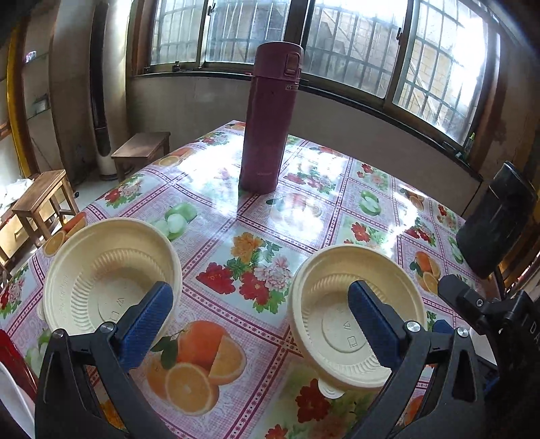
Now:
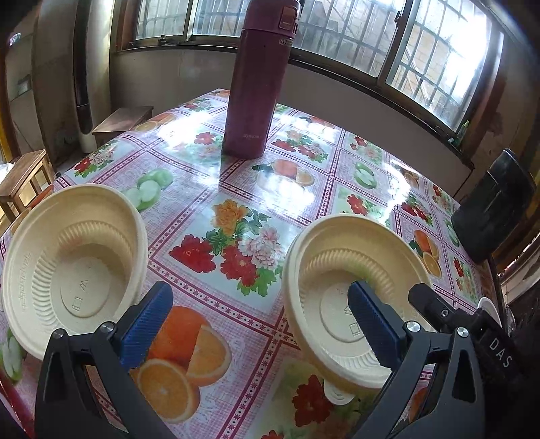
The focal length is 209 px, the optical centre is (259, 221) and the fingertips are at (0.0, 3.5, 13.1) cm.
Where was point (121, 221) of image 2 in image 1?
[153, 249]
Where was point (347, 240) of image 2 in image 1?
[347, 266]
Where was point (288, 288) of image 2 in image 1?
[292, 306]
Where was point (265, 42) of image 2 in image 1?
[273, 88]
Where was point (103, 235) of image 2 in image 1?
[137, 260]
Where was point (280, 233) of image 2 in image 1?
[290, 260]
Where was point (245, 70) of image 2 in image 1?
[257, 115]
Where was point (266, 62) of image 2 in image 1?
[275, 107]
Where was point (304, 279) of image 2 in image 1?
[308, 300]
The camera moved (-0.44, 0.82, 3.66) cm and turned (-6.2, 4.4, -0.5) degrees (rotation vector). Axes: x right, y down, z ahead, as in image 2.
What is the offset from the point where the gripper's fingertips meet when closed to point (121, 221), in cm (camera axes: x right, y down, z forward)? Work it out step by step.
In image 1: (153, 249)
Lens distortion: too large to triangulate
Depth by eye: about 13.8 cm
Right of the camera: about -10.9 cm
Down from the camera: about 0.0 cm
From the fingertips = (right, down, depth) - fingertips = (-10.9, 0.0, 13.8) - (0.0, 3.5, 13.1) = (-10.9, -3.5, 0.7) cm
Is that point where the fingertips would close? no
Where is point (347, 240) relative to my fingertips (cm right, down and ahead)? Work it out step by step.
In image 1: (347, 266)
Lens distortion: too large to triangulate
Depth by eye: about 17.8 cm
Right of the camera: about 8.0 cm
Down from the camera: about 1.7 cm
From the fingertips = (right, down, depth) - fingertips = (8.0, 1.7, 17.8) - (0.0, 3.5, 13.1) = (8.0, -1.8, 4.7) cm
Is that point where the fingertips would close? no
